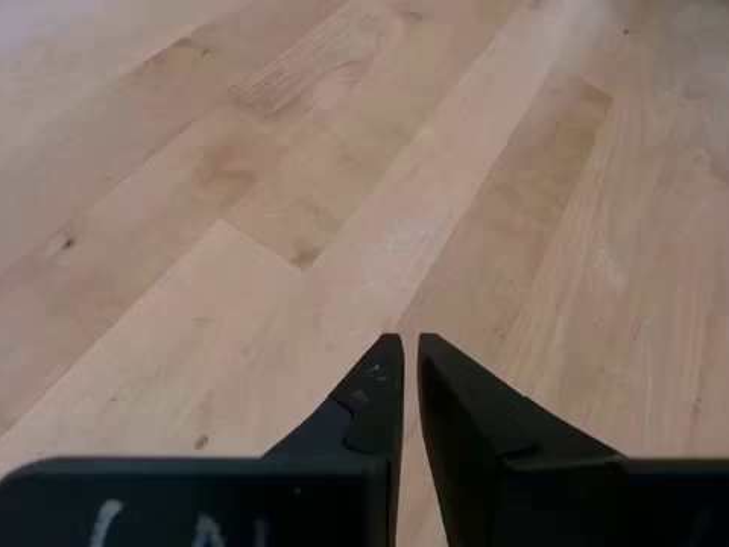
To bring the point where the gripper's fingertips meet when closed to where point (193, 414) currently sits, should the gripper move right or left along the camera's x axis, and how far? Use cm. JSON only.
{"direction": "left", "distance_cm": 7.2}

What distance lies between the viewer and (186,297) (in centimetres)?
20.0

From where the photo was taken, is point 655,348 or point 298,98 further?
point 298,98

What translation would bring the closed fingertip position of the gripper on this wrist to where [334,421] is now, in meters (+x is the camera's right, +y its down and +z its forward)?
(-0.014, 0.000, -0.043)

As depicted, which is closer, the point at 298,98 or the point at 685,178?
the point at 298,98

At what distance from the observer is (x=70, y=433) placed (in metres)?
0.17

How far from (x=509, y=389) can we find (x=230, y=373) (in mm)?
135

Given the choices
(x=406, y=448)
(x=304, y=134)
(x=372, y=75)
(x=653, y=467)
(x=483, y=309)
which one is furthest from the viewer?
(x=372, y=75)

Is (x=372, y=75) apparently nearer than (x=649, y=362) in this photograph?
No

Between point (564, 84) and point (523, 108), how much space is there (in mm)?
50

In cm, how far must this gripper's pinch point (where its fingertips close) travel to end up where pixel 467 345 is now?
11.3

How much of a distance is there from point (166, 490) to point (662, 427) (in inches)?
9.47

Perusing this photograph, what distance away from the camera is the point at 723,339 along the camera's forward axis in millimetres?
251

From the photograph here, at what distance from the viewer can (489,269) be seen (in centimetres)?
24.0

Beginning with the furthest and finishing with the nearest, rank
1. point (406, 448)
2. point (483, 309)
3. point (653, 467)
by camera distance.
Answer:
point (483, 309) → point (406, 448) → point (653, 467)

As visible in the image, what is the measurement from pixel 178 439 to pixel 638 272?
0.782 feet

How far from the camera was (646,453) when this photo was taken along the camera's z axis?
20.9 cm

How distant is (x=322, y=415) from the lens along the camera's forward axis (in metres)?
0.07

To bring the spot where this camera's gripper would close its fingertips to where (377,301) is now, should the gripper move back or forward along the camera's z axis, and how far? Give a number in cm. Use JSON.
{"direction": "forward", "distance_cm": 10.8}

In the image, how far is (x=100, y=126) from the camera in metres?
0.23

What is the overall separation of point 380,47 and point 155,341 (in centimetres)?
22.8

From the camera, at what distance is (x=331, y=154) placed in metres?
0.26

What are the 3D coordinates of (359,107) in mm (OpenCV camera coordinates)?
(-3, -94, 280)

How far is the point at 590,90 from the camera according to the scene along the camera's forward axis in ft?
1.11

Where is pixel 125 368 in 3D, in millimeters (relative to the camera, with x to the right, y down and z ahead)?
(-88, 35, 180)

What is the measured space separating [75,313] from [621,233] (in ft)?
0.89

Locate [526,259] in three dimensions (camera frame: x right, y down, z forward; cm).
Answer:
(8.2, -0.7, 24.9)
